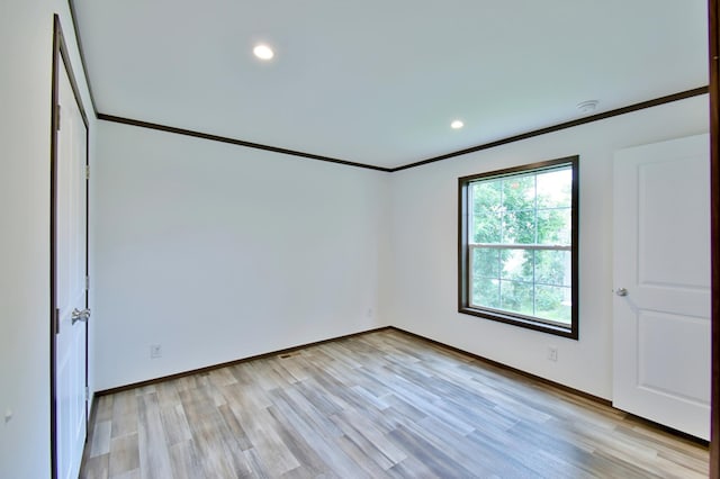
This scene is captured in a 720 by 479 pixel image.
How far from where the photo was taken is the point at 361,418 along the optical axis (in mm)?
2445

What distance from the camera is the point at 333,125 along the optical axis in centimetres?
296

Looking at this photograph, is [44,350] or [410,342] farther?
[410,342]

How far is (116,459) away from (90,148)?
7.24 feet

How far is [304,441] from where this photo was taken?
2180 millimetres

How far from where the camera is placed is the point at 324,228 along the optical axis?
13.5ft

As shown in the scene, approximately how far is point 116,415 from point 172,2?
9.22ft

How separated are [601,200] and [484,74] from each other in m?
1.56

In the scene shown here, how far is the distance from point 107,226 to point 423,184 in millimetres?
3467

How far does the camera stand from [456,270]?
3842mm

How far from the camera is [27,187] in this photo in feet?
3.22

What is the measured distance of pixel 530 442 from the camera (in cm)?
216

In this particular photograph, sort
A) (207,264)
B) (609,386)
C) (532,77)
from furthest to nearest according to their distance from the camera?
1. (207,264)
2. (609,386)
3. (532,77)

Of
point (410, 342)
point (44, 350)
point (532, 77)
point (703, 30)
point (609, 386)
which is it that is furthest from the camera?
point (410, 342)

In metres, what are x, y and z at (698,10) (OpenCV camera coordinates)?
(1.57, -1.06, 1.48)

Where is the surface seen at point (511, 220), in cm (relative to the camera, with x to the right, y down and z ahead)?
(161, -20, 339)

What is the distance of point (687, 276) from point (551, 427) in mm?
1417

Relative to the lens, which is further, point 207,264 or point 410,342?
point 410,342

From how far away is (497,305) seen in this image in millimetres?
3520

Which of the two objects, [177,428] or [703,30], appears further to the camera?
[177,428]

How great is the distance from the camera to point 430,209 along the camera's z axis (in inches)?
165

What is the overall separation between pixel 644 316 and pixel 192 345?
12.7ft

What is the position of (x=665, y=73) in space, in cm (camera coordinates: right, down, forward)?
(194, -105, 202)
